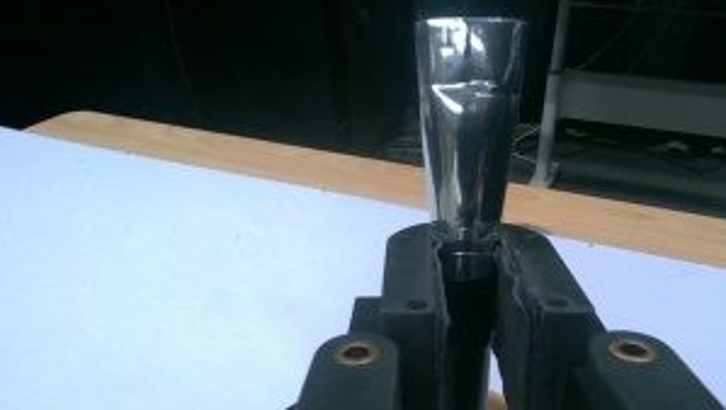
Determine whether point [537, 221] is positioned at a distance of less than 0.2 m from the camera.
no
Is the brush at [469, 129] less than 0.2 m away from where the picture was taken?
yes
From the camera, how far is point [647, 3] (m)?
1.54 m
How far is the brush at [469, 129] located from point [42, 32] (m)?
1.40 m
